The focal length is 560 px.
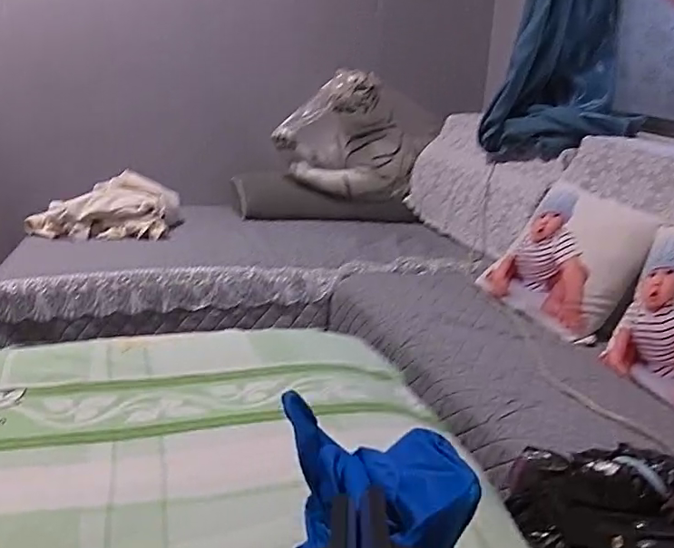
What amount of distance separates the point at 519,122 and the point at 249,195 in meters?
1.00

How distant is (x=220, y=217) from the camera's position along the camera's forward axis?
80.62 inches

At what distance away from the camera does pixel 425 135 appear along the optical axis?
7.578 feet

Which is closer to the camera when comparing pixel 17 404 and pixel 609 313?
pixel 17 404

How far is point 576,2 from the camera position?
5.654ft

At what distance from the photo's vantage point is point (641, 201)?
129.8 cm

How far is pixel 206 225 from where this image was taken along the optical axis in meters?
1.92

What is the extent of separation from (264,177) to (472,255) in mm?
871

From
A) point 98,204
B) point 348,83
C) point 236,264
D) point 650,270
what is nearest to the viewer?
point 650,270

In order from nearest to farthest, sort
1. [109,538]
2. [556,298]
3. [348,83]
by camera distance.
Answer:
[109,538]
[556,298]
[348,83]

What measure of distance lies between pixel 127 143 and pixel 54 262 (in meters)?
0.85

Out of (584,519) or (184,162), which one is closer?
(584,519)

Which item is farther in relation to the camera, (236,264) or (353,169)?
(353,169)

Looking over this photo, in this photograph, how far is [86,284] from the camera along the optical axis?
4.198 ft

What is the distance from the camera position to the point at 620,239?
1.19 meters

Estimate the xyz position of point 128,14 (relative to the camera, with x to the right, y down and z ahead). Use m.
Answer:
(-0.813, -1.059, 1.945)

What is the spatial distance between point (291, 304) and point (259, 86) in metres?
1.17

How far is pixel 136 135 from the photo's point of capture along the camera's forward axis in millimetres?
2087

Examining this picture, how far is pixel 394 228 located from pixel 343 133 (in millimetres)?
431

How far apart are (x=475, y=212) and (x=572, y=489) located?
174.7cm

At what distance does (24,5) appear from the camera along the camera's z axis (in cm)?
178.5

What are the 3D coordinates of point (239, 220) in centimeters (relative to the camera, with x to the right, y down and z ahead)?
(-35.7, -20.5, 204.7)

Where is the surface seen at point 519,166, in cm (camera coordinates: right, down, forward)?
(60.1, -37.5, 178.5)
